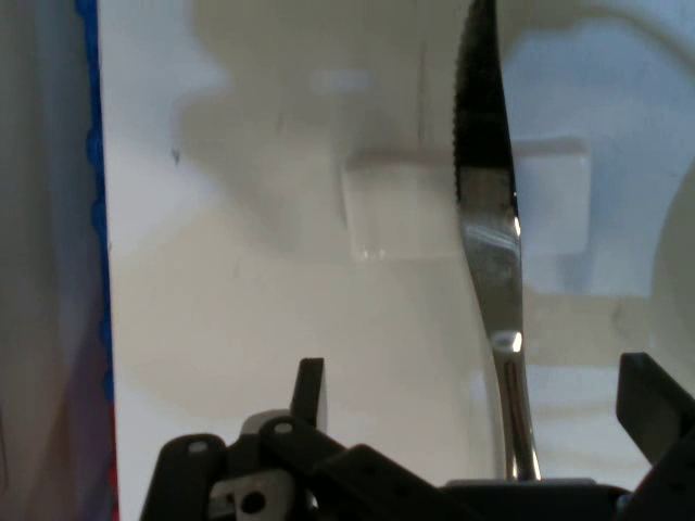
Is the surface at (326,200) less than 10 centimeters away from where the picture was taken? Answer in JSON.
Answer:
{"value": false}
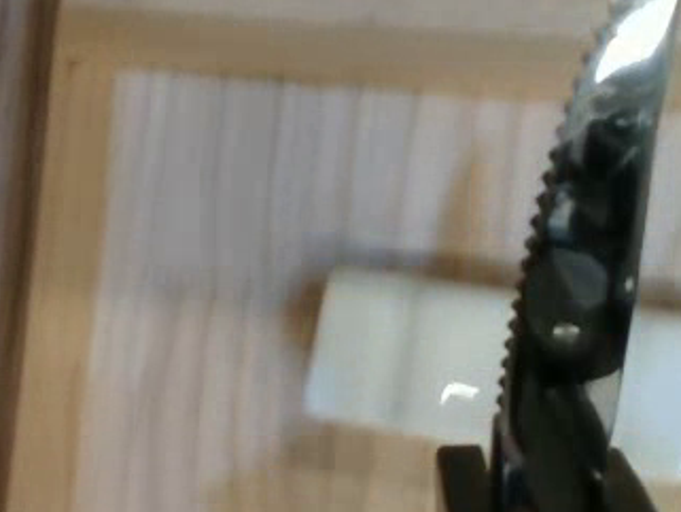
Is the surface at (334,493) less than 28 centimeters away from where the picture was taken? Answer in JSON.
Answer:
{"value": false}
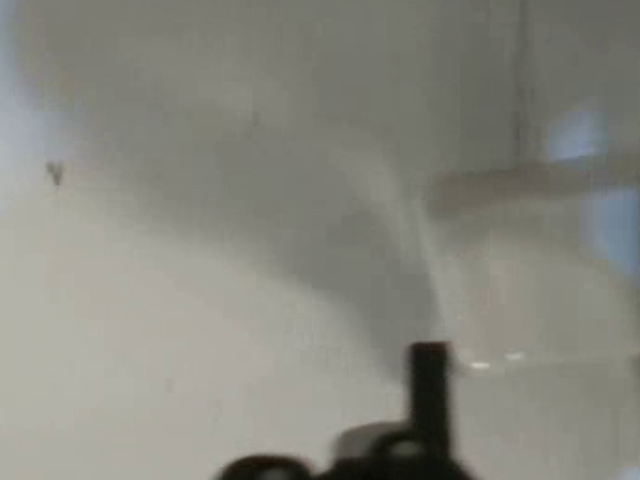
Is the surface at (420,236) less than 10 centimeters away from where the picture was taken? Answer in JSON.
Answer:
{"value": false}
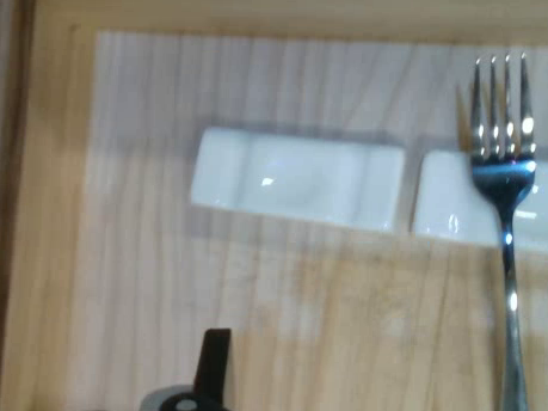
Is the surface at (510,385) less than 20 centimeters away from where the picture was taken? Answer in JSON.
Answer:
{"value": false}
